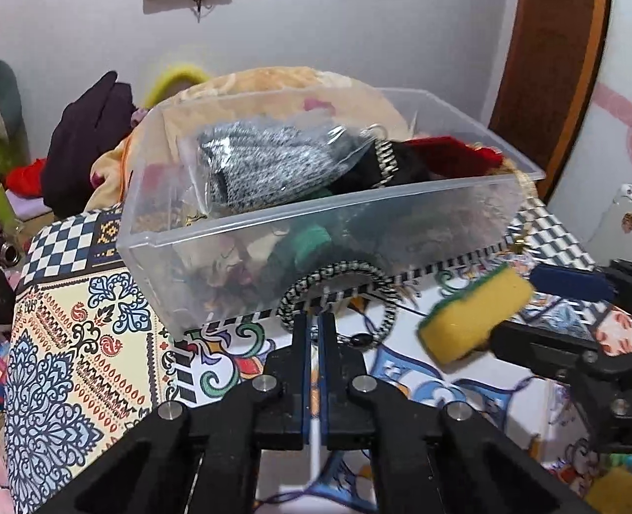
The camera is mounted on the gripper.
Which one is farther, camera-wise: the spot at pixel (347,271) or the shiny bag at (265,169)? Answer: Of the spot at pixel (347,271) and the shiny bag at (265,169), the more distant from the viewpoint is the spot at pixel (347,271).
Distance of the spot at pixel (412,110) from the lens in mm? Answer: In this image, the depth of the spot at pixel (412,110) is roughly 272 mm.
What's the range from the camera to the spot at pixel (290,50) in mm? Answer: Measured from the camera, the spot at pixel (290,50) is 1268 mm away.
